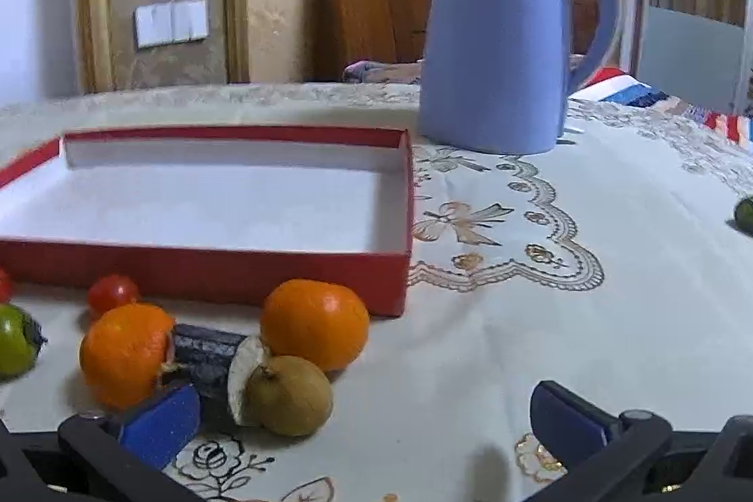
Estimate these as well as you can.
The range from the camera to the red cherry tomato at (113, 292) is two hundred nineteen millimetres.
The small tan fruit at (286, 395) measures thirty-one millimetres across.
The actual distance between the red cherry tomato at (113, 292) and the blue kettle at (497, 78) is close to three hundred seventy-seven millimetres.
